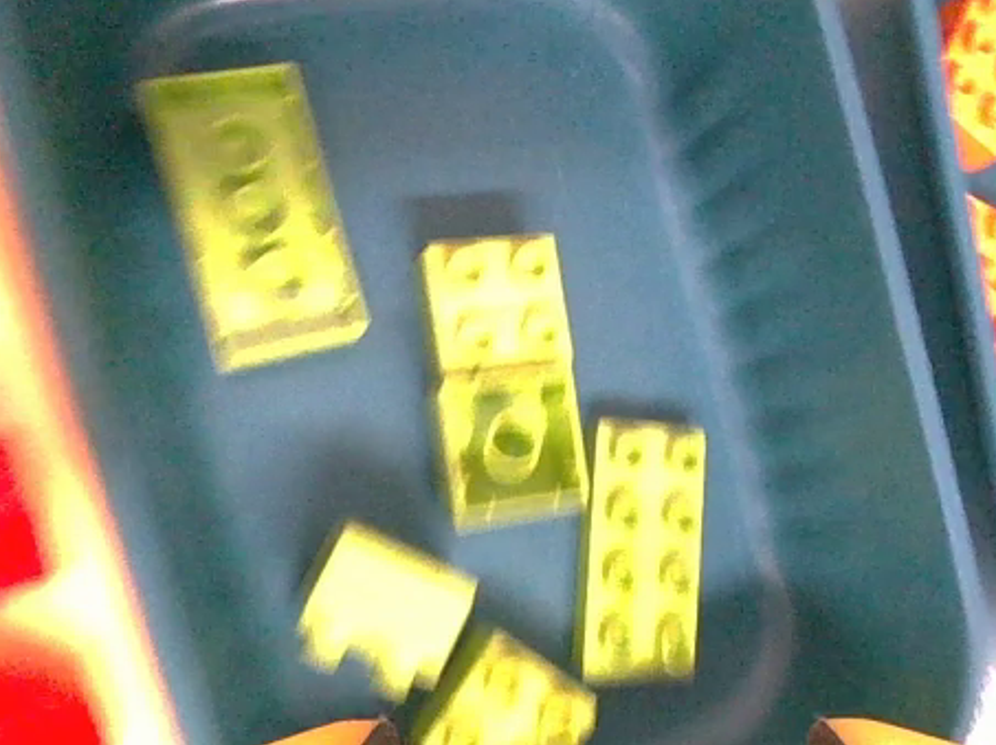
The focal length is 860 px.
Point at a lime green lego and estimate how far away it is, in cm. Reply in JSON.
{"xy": [236, 143], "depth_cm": 19.0}
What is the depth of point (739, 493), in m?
0.25
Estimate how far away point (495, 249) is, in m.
0.20
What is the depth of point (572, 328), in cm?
23.0
